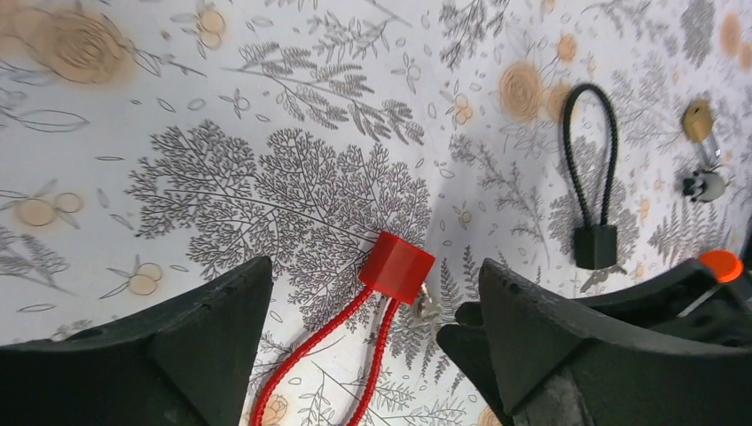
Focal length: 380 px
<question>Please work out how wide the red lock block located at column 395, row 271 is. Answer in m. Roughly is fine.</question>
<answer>Roughly 0.03 meters.</answer>
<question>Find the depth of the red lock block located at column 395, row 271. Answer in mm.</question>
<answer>Roughly 205 millimeters.</answer>
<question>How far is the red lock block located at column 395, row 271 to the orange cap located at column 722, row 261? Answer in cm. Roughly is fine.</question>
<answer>Roughly 37 centimeters.</answer>
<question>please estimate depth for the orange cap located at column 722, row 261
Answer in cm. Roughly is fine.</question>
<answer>Roughly 37 centimeters.</answer>
